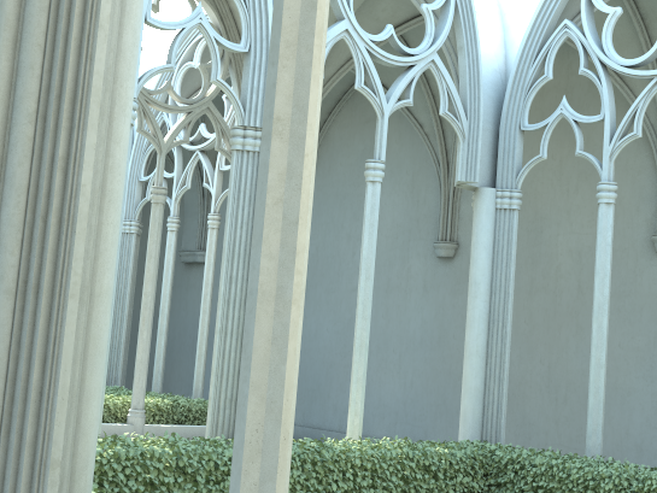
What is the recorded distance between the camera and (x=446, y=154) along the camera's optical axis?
1993 centimetres

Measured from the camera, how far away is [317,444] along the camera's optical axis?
10.3 m

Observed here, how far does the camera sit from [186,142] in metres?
16.2

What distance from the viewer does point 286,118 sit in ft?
11.0

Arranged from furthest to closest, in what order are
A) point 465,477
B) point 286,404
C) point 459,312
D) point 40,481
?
1. point 459,312
2. point 465,477
3. point 40,481
4. point 286,404

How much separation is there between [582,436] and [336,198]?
771 centimetres

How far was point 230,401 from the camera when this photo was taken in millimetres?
10788

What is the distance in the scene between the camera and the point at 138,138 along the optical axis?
2054 centimetres

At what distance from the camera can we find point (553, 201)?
719 inches

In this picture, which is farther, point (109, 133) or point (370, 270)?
point (370, 270)

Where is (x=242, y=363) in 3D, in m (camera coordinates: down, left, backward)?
(0.36, 0.26, -3.29)

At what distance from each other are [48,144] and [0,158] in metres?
0.22

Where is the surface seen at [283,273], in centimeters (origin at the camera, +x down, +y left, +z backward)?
(8, 14, -329)

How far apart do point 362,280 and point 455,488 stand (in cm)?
251

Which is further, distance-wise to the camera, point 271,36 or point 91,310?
point 91,310

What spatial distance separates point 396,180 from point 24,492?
17.3 meters

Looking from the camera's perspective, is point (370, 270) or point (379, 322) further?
point (379, 322)

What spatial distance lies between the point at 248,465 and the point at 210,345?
22204 millimetres

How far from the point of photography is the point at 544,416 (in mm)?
17848

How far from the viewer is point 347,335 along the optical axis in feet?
71.2

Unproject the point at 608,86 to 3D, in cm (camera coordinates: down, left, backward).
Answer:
(-191, -332, -1269)

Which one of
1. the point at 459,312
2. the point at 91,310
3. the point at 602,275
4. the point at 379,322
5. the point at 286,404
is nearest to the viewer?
the point at 286,404

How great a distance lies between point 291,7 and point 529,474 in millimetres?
9015
